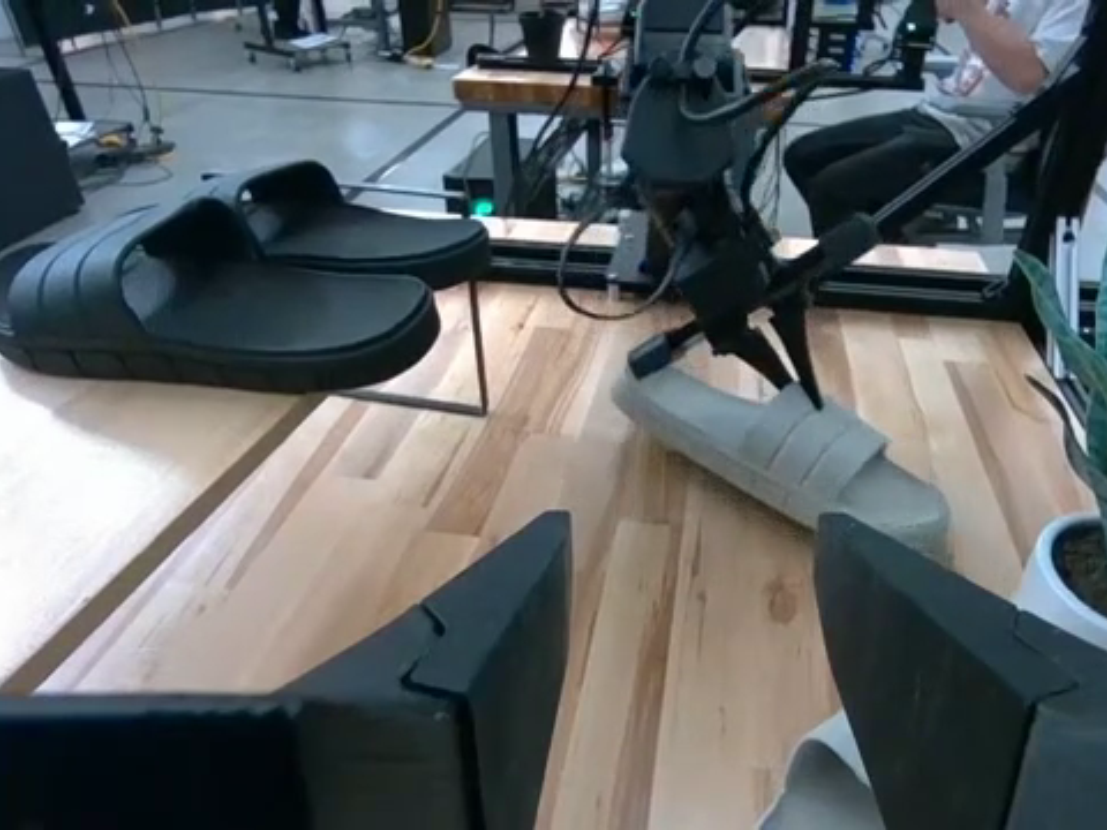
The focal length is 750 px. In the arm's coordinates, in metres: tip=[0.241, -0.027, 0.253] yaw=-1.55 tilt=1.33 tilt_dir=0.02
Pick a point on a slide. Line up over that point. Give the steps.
Slide: at (785, 450)
Where the gripper would land: below the picture
Offset right in the picture ≈ 0.087 m
Offset up in the picture ≈ 0.315 m
Picture right, in the arm's axes = (cos(yaw), sin(yaw)) = (cos(-1.55), sin(-1.55)) = (0.021, -1.000)
Picture up, in the arm's axes = (-sin(yaw), cos(yaw)) = (1.000, 0.021)
Move = offset right × picture right + offset up × picture up = 0.087 × (0.021, -1.000) + 0.315 × (1.000, 0.021) = (0.317, -0.080) m
Target = tip + move = (0.241, -0.027) + (0.317, -0.080) = (0.558, -0.107) m
Distance to move = √(0.317² + (-0.080)²) = 0.327 m
Lined up already (within 0.02 m)? 0.327 ≥ 0.02, so no
